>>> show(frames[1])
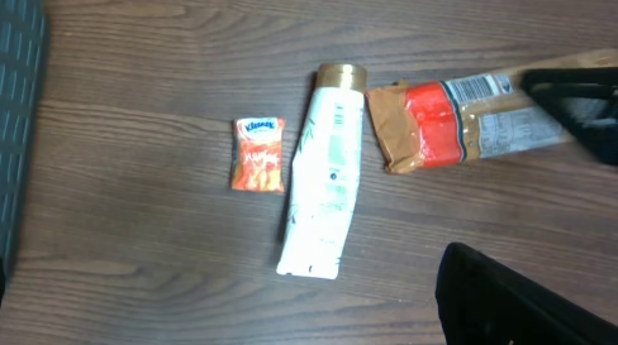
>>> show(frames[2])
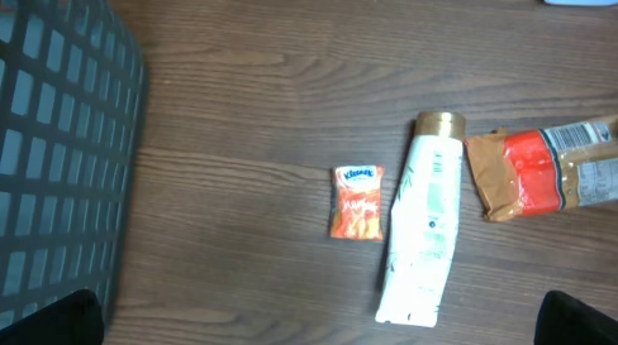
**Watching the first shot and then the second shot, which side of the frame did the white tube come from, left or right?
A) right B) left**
B) left

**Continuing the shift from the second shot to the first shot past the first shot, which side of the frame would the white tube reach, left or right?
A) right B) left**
B) left

